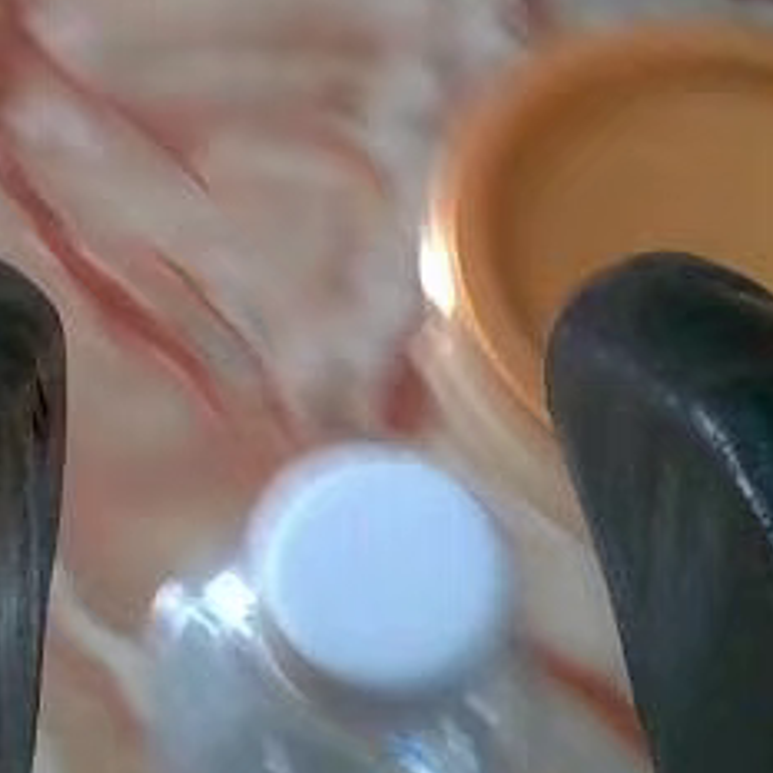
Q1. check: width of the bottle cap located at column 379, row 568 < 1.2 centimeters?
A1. no

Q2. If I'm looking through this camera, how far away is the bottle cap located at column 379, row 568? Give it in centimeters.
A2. 13.8 centimeters

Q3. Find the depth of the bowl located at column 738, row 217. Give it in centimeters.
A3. 28.3 centimeters

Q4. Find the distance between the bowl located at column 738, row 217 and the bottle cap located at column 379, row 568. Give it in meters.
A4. 0.177 meters

